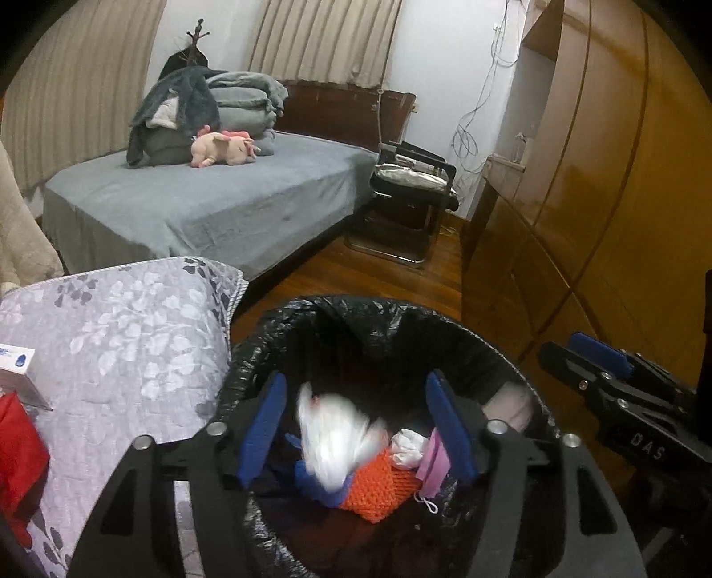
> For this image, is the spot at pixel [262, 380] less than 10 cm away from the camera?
No.
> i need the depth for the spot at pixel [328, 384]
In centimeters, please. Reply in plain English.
It's 31.4 cm away.
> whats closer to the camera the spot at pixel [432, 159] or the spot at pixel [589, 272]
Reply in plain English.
The spot at pixel [589, 272].
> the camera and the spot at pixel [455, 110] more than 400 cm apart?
No.
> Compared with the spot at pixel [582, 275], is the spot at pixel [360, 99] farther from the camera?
Yes.
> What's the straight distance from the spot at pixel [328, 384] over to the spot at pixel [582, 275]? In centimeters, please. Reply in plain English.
The distance is about 50.4 cm.
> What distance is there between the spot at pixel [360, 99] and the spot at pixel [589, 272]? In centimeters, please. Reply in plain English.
Approximately 225.1 cm.
